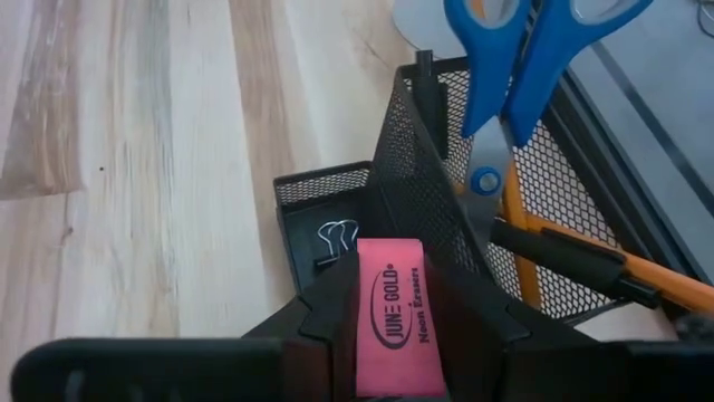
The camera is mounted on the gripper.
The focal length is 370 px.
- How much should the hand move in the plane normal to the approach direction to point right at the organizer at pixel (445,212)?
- Right: 1.8 centimeters, up: 1.0 centimeters
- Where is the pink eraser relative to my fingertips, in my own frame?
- Left: 0.3 centimeters, down: 0.3 centimeters, back: 2.2 centimeters
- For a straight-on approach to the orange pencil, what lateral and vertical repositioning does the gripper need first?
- Right: 7.4 centimeters, down: 0.2 centimeters
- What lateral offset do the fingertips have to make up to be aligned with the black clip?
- Left: 2.4 centimeters
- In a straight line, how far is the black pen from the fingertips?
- 6.0 centimeters
